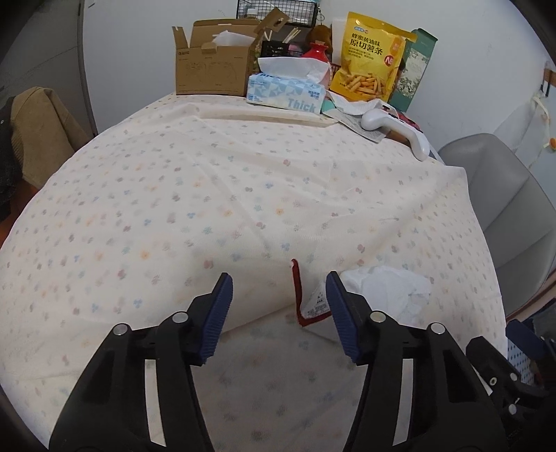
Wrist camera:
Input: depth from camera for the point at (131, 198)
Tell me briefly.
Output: The estimated depth of the point at (131, 198) from the camera is 18.0 cm.
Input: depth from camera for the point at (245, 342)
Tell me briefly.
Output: The estimated depth of the point at (245, 342) from the camera is 12.2 cm.
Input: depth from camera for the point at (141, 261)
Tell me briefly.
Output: The estimated depth of the point at (141, 261) from the camera is 14.2 cm.
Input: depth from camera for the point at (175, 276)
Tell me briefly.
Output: The estimated depth of the point at (175, 276) from the camera is 14.1 cm.
